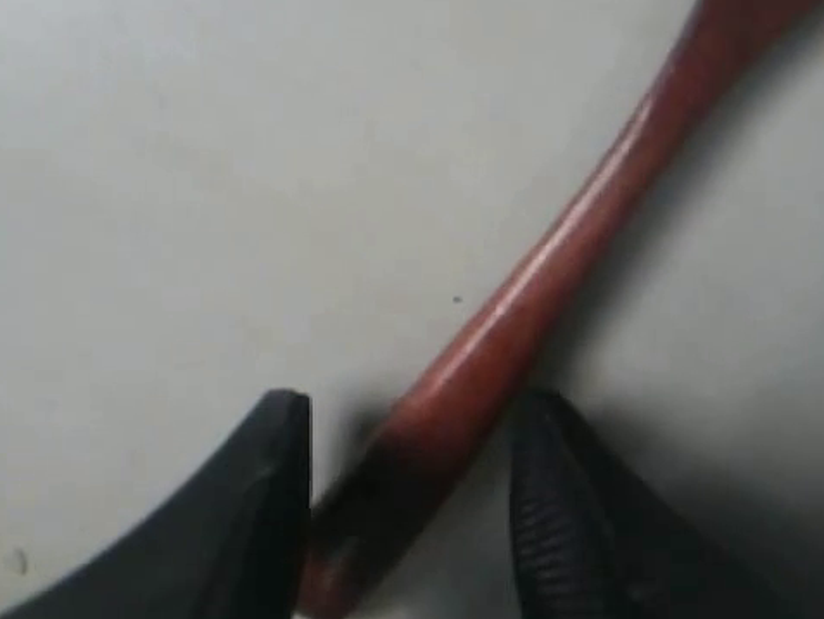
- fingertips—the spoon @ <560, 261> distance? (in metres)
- ~0.034 m
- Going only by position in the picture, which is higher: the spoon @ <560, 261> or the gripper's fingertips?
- the spoon @ <560, 261>
